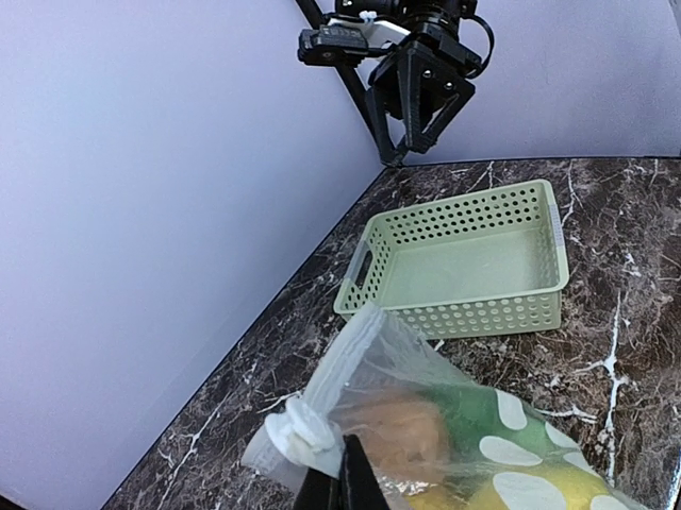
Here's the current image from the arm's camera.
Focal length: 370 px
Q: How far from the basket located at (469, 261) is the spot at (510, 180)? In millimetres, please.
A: It comes to 223 millimetres.
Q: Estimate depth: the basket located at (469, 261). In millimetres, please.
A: Estimated at 525 millimetres.
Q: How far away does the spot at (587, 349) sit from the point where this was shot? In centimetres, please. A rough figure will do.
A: 33 centimetres.
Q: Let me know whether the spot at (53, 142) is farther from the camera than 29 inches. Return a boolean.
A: false
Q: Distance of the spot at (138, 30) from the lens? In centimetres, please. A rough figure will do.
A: 52 centimetres or so.
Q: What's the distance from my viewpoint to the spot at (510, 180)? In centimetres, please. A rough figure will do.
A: Close to 62 centimetres.
